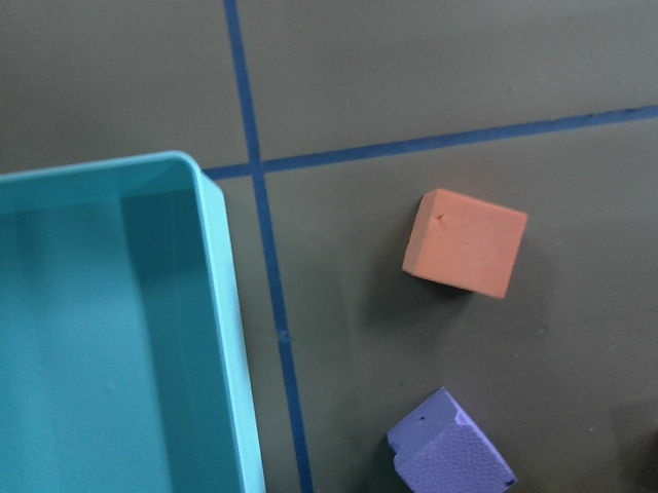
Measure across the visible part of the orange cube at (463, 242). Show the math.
Real size ≈ 6.1 cm
Endpoints: (451, 285), (477, 199)
Size in the image = √((477 − 451)² + (285 − 199)²) = 90 px
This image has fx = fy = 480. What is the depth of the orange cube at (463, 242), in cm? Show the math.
Distance = focal length × real size ÷ size in the image = 480 × 6.1 ÷ 90 = 32.5 cm
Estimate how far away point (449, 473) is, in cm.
32.8
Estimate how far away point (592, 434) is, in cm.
38.8
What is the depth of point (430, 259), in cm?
32.1
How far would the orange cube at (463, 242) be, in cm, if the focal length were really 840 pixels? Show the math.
Distance = focal length × real size ÷ size in the image = 840 × 6.1 ÷ 90 = 56.9 cm
